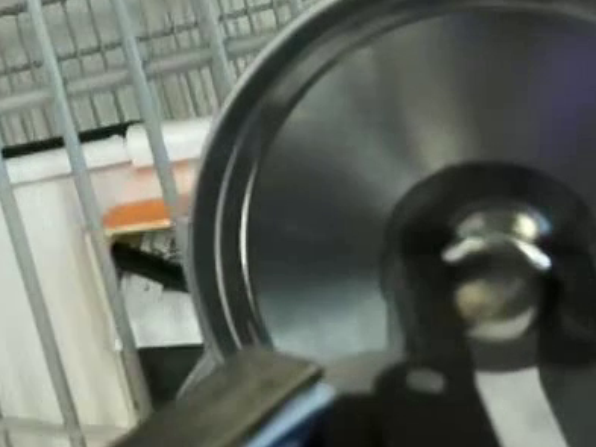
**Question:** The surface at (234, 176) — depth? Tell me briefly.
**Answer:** Depth: 185 millimeters.

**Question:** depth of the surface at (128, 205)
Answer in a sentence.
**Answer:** I'd say 686 millimeters.

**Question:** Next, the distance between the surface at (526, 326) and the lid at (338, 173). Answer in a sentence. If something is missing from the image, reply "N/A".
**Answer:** I'd say 40 millimeters.

